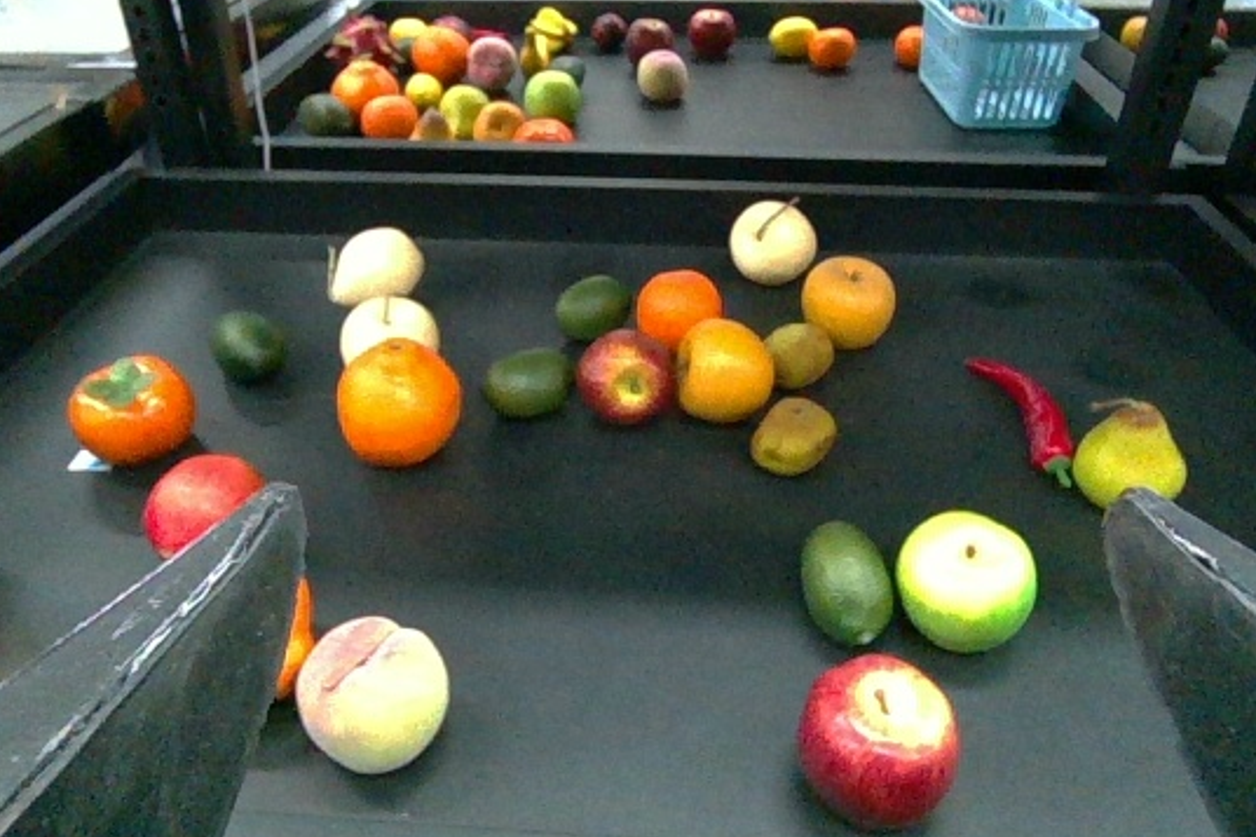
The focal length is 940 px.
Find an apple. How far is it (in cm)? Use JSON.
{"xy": [879, 732], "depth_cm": 47.0}
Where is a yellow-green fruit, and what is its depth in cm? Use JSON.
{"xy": [1128, 451], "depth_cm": 67.6}
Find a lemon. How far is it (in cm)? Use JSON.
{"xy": [790, 36], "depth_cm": 170.1}
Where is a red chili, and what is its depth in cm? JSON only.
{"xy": [1050, 446], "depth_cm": 72.8}
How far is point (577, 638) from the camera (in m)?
0.597
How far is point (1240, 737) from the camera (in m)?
0.082
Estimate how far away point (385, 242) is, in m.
0.911
